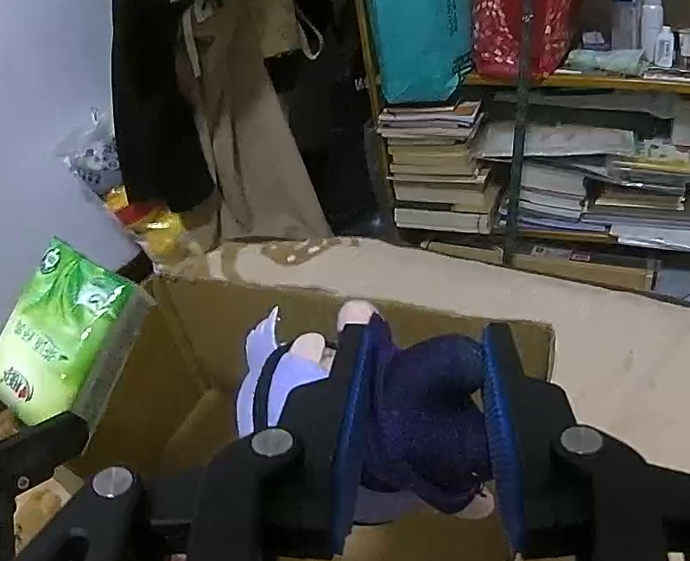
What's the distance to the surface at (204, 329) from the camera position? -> 0.344 m
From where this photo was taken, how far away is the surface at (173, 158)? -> 0.999 m
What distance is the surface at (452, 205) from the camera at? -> 1.069 m
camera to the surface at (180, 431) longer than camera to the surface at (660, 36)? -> nope
